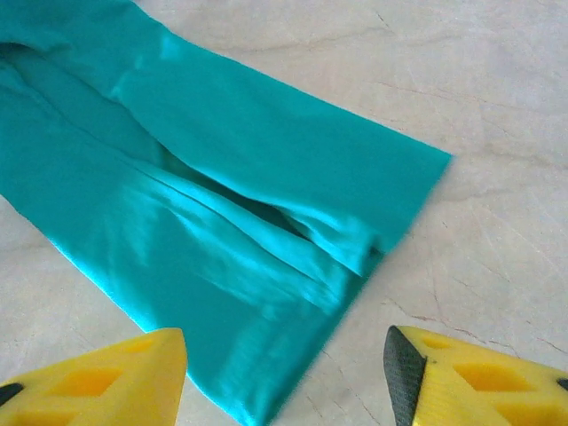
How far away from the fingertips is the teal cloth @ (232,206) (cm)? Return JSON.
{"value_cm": 15.6}

